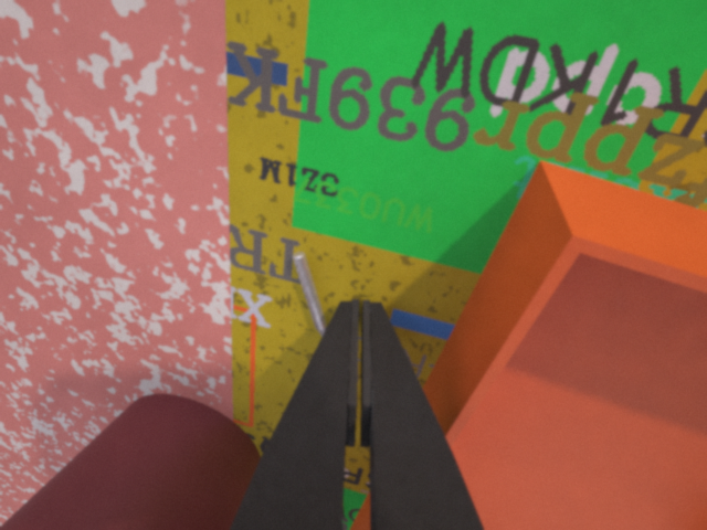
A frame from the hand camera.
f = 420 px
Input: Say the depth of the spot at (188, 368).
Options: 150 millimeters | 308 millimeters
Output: 150 millimeters
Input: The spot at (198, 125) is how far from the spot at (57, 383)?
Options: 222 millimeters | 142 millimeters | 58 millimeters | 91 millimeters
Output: 142 millimeters
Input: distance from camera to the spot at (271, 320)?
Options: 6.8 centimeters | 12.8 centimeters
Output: 12.8 centimeters
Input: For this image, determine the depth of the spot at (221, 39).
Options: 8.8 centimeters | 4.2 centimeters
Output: 8.8 centimeters
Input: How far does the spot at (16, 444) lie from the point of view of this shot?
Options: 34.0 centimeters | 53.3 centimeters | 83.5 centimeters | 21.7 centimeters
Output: 21.7 centimeters
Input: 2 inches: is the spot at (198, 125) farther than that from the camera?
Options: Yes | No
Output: Yes
